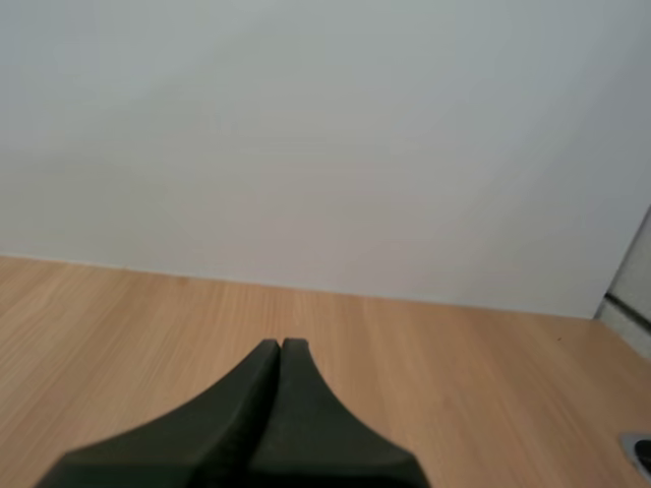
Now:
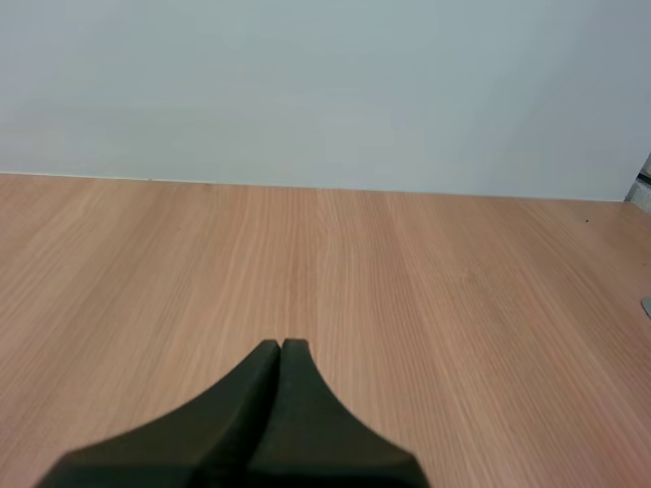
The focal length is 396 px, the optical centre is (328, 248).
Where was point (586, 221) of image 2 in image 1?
[558, 338]
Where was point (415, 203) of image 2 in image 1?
[391, 311]
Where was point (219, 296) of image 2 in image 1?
hidden
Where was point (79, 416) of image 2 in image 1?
out of view
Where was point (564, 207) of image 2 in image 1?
[536, 322]
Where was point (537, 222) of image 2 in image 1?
[511, 337]
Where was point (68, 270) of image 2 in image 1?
out of view
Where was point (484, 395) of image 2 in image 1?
out of view
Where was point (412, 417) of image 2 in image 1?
out of view
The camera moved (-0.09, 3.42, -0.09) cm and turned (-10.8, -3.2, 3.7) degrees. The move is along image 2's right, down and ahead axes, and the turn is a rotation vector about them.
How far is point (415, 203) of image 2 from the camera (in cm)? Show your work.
In image 1: (391, 311)
Lens distortion: small
Corrected for the turn = (391, 311) rotated by (10.8, 3.2, -3.7) degrees = (415, 231)
Disparity in y = 231 − 203 = 28 px
Pixels from centre = 231 − 248 = -17 px
Depth = (focal length × move down − pixels from centre × move ahead) / disparity = (396 × 3.42 − (-17) × (-0.09)) / 28 = (1354.32 − 1.53) / 28 = 1352.79 / 28 = 48.3 cm
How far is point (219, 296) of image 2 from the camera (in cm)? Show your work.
In image 1: hidden, so can't triangulate
Depth by eye ≈ 32.1 cm
